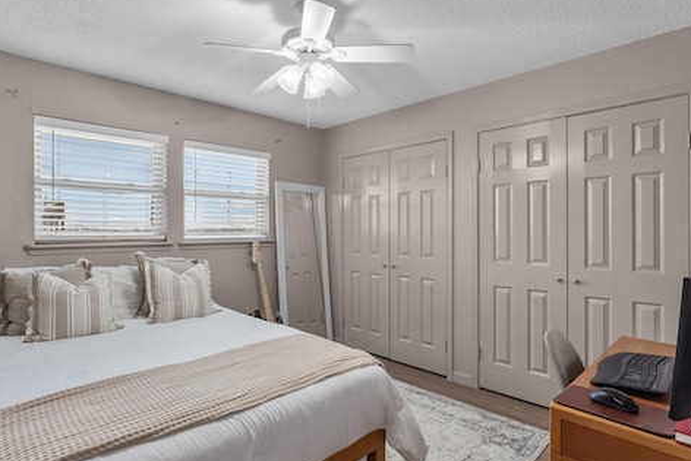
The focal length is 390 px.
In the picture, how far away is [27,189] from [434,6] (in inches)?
114

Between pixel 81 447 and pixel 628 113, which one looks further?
pixel 628 113

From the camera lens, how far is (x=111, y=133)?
298 cm

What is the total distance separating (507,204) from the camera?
3152mm

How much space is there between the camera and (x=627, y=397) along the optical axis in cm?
124

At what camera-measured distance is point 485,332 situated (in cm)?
328

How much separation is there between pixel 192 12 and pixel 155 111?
1.37 meters

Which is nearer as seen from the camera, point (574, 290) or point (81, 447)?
point (81, 447)

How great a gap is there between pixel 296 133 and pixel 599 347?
3349mm

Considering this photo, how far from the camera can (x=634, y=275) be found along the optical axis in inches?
102

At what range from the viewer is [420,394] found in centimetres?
318

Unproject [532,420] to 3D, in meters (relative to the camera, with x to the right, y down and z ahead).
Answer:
(1.29, 1.33, 2.77)

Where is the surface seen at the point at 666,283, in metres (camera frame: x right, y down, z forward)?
(1.96, 0.32, 2.49)

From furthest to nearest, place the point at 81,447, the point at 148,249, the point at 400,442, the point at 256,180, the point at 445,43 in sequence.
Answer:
the point at 256,180, the point at 148,249, the point at 445,43, the point at 400,442, the point at 81,447

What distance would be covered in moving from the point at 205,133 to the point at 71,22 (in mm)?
1433

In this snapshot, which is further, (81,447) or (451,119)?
(451,119)

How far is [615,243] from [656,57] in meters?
1.17

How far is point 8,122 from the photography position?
98.7 inches

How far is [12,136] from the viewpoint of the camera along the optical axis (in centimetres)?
253

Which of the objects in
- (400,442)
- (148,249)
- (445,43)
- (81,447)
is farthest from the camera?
(148,249)

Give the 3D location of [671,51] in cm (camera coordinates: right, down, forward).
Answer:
(197, -108, 247)

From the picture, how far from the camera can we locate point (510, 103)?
3.13 m

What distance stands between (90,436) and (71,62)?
8.67 ft
